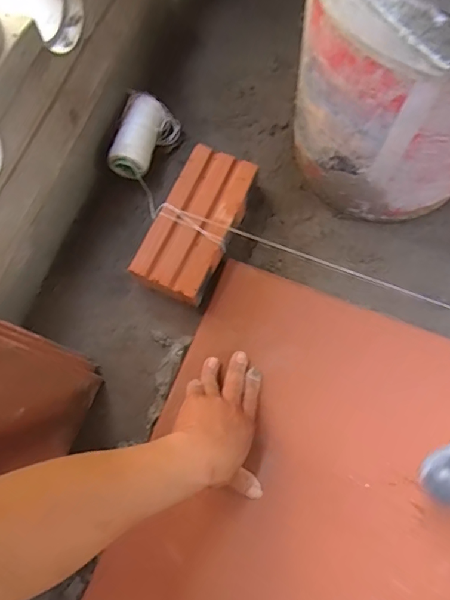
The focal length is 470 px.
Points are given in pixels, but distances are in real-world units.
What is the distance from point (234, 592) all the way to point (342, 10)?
0.608 m

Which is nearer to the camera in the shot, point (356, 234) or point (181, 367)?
point (181, 367)

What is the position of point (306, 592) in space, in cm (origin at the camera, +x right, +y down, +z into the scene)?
(9.5, 34.2, 54.5)

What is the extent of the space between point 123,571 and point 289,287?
397 mm

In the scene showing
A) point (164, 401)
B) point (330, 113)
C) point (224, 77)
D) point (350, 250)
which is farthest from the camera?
point (224, 77)

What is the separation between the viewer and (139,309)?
0.633 m

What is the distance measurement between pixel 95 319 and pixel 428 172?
448 mm

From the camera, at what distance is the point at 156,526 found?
560 millimetres

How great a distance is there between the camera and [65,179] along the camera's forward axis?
600 millimetres

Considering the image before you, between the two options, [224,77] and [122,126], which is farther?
[224,77]

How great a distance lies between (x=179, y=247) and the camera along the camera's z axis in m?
0.597

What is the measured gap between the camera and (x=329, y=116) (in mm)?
513

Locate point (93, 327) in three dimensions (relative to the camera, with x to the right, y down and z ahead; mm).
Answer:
(-177, 36, 626)

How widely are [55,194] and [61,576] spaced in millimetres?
430

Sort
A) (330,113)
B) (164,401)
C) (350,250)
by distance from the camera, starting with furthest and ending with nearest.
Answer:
(350,250), (164,401), (330,113)

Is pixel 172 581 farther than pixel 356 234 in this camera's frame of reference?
No

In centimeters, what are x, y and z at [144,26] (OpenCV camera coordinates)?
(-11.1, -37.7, 64.3)

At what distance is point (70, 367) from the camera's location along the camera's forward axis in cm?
54.5

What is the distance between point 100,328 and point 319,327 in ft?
0.959

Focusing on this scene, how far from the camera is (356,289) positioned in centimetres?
63.0

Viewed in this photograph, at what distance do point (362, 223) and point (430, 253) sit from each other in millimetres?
99

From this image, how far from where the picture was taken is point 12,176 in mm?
529

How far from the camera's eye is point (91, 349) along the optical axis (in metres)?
0.617
